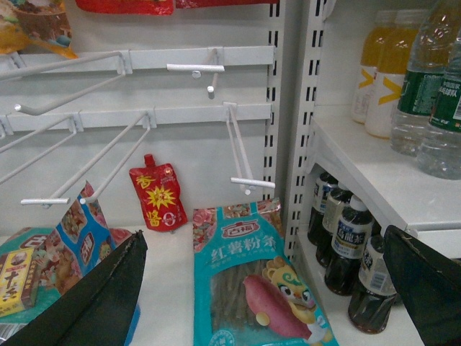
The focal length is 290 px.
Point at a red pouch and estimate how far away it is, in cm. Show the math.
Position in the image: (159, 197)
Edges: (139, 199), (179, 185)
Size in pixels = sqrt((179 - 139)^2 + (199 - 185)^2) = 42 px
Real size: about 8.9 cm
Depth = focal length * real size / size in pixels = 290 * 8.9 / 42 = 61.5 cm
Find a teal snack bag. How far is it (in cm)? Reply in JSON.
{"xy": [252, 282], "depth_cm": 46.5}
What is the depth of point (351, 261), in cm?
51.1
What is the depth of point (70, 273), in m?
0.336
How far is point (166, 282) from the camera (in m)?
0.529
